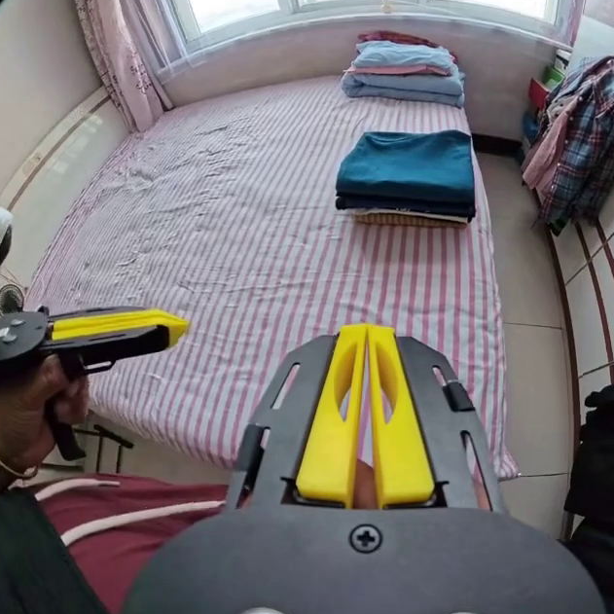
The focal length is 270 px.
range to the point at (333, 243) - 71.0cm
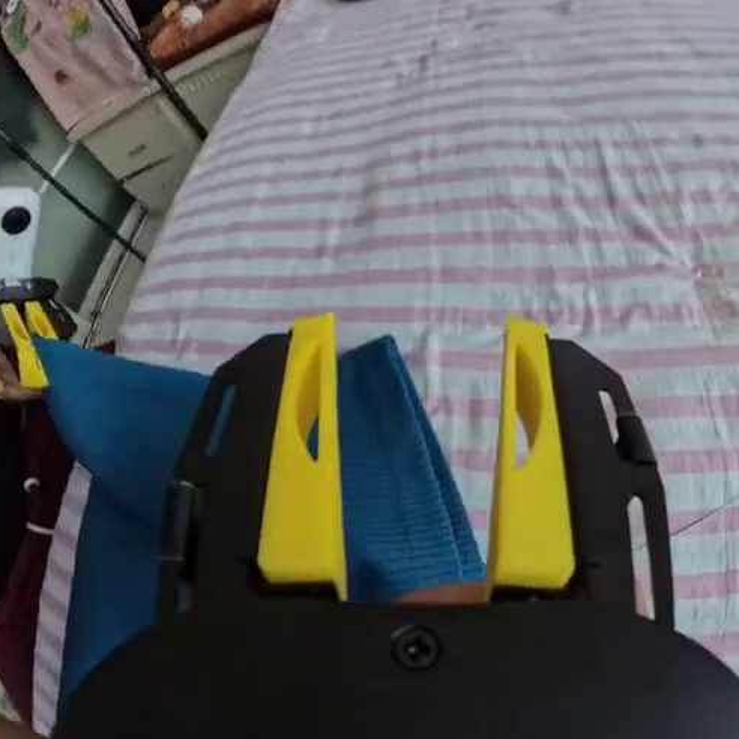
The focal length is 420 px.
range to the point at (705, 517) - 24.0cm
